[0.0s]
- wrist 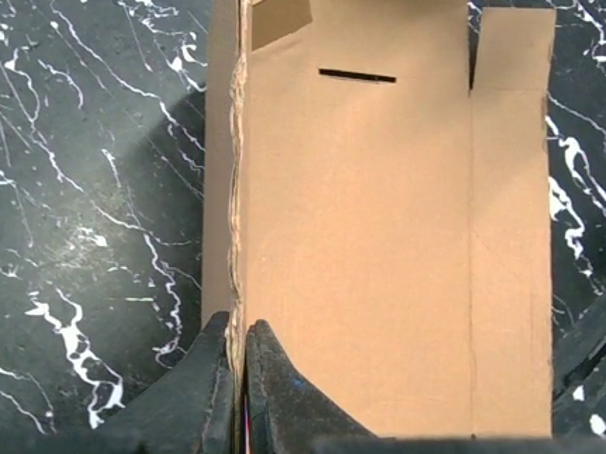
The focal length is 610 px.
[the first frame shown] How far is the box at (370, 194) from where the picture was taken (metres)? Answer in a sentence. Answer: The camera is separated from the box at (370, 194) by 0.437 m.
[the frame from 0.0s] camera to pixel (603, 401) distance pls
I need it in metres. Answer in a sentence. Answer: Along the camera's viewing axis, pixel (603, 401) is 0.489 m out.
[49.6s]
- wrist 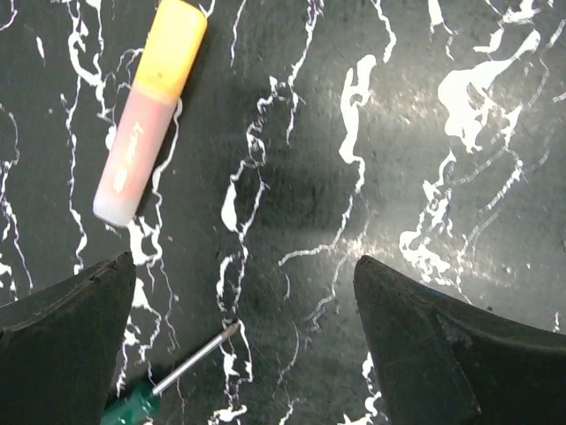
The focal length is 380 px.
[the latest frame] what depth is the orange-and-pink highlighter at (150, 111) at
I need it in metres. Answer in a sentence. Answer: The orange-and-pink highlighter at (150, 111) sits 0.183 m from the camera.
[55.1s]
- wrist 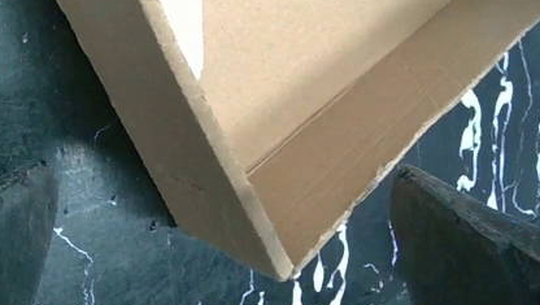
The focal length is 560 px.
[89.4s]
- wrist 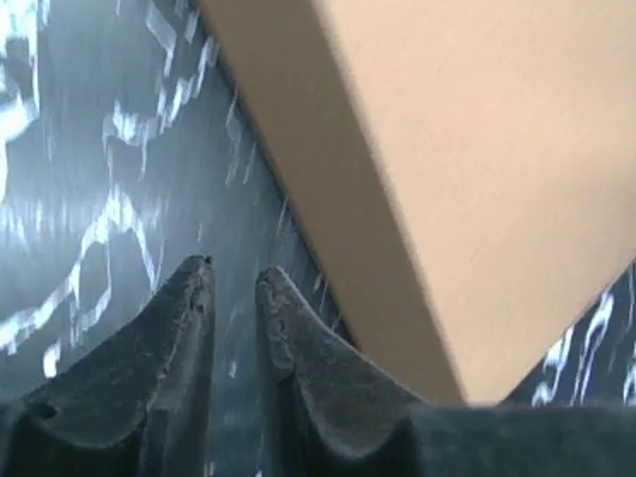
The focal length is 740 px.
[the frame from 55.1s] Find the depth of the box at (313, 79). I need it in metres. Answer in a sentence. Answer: From where the picture was taken, the box at (313, 79) is about 0.258 m away.
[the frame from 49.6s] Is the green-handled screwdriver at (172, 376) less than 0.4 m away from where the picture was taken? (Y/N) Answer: Y
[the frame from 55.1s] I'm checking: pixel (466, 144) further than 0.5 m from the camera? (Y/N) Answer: N
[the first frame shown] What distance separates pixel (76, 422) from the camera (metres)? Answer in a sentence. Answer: Pixel (76, 422) lies at roughly 0.361 m from the camera.
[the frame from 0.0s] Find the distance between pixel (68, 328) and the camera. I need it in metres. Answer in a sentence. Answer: Seen from the camera, pixel (68, 328) lies at a depth of 0.367 m.
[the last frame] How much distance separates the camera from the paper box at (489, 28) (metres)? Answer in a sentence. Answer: The paper box at (489, 28) has a depth from the camera of 0.262 m.
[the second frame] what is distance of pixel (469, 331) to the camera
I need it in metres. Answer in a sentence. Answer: Pixel (469, 331) appears at a camera distance of 0.078 m.
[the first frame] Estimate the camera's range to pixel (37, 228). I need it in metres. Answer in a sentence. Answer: The z-distance from the camera to pixel (37, 228) is 0.369 m.
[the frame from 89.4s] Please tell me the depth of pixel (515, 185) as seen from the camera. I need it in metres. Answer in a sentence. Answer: Seen from the camera, pixel (515, 185) lies at a depth of 0.296 m.
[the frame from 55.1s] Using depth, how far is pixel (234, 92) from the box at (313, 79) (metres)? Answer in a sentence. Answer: The straight-line distance between pixel (234, 92) and the box at (313, 79) is 0.045 m.
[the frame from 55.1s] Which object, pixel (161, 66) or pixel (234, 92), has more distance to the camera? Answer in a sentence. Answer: Comparing how far pixel (161, 66) and pixel (234, 92) are from the camera, the farther is pixel (234, 92).
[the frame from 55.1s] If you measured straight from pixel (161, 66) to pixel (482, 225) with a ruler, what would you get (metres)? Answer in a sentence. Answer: Between pixel (161, 66) and pixel (482, 225), the distance is 0.085 m.
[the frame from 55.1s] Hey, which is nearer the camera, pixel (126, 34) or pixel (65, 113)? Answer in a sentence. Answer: Pixel (126, 34) and pixel (65, 113) differ in depth, and the closer of them is pixel (126, 34).
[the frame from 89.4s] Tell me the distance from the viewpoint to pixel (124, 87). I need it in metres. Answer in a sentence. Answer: The distance from the camera to pixel (124, 87) is 0.248 m.
